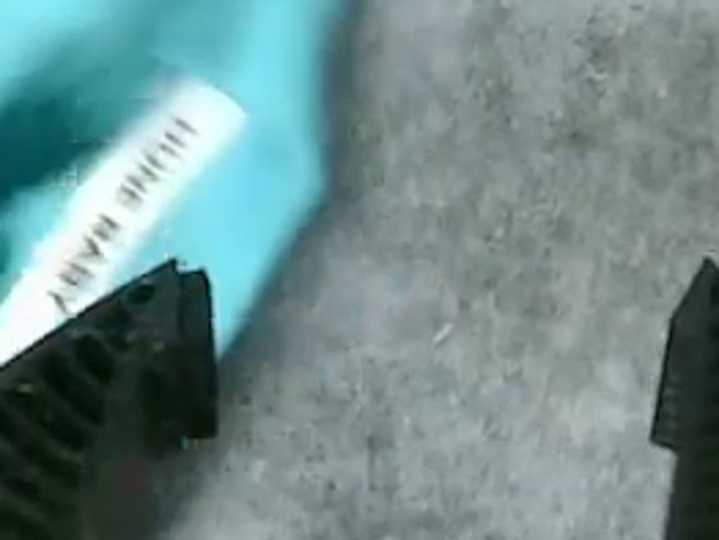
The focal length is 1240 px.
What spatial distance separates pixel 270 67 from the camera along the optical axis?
13.9 cm

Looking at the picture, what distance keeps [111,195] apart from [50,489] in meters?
0.05

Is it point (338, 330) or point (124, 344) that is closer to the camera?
point (124, 344)

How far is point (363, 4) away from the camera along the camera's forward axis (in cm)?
16.2

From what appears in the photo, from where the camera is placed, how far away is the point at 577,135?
0.548 ft

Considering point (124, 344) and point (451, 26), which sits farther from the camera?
point (451, 26)

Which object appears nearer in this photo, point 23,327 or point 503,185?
point 23,327

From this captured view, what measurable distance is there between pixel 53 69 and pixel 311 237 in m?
0.05

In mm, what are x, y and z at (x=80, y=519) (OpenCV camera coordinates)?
(-22, 19, 99)

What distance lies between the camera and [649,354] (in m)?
0.17

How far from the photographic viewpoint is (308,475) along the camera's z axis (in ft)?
0.57

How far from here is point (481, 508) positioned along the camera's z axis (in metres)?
0.18

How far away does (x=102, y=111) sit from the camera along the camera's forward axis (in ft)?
0.46

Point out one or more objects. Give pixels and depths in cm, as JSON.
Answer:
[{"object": "tag", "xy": [108, 228], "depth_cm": 14.2}]

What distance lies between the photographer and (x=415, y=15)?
163mm

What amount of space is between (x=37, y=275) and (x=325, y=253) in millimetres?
41

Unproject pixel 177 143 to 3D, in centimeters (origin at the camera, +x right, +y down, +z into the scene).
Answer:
(-2.1, -1.4, 14.0)
